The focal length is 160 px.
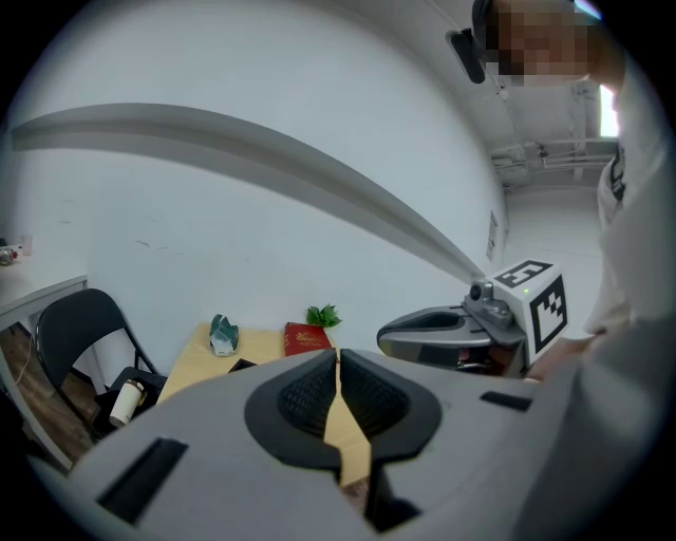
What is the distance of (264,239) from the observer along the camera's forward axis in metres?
0.619

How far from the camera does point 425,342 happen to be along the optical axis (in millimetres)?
122

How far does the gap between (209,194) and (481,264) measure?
216.2cm

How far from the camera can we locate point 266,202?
1.961ft

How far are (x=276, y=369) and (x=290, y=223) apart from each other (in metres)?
0.656

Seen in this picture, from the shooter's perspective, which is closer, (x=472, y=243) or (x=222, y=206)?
(x=222, y=206)

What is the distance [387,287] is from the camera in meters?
0.960

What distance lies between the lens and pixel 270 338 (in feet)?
2.002

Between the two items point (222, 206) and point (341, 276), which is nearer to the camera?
point (222, 206)

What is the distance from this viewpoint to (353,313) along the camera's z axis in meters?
0.871

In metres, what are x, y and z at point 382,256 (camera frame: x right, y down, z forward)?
(0.264, -0.080, 0.907)

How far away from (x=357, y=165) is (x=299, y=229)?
363 mm

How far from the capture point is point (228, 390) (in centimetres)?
5.2

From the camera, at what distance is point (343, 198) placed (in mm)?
744

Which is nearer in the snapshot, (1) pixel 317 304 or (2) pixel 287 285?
(2) pixel 287 285

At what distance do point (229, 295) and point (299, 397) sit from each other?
2.211ft

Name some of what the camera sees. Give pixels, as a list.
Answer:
- table (195,362)

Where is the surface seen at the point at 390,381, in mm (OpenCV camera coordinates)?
(25, 52, 63)
